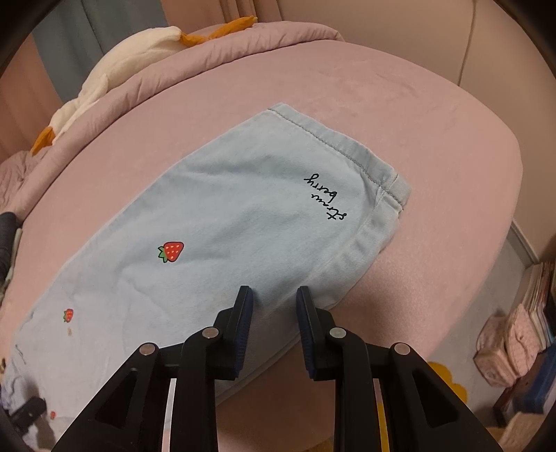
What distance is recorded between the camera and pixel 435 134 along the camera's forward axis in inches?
6.94

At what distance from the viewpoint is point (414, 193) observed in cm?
14.2

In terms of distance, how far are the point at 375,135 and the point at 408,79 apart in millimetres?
259

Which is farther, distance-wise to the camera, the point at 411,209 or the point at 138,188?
the point at 138,188

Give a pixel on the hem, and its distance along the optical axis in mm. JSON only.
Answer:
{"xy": [348, 150], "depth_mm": 137}

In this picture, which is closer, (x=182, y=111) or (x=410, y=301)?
(x=410, y=301)

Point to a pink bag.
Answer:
(514, 341)

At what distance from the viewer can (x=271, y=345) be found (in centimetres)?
10.8

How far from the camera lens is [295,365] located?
101 mm

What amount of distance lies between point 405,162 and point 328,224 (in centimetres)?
10.6

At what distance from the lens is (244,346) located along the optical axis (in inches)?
3.24

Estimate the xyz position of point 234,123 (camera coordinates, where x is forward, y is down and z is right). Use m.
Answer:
(0.222, -0.134, -0.051)

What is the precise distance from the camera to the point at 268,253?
127mm

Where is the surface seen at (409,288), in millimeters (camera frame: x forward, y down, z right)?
(110, 30, 79)

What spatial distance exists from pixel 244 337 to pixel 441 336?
0.114 m

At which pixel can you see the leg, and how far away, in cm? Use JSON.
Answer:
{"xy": [243, 223], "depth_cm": 13.5}

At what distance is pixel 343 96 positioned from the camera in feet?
0.743

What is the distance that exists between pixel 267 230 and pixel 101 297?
151 millimetres

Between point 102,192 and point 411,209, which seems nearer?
point 411,209

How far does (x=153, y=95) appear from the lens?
0.398 metres
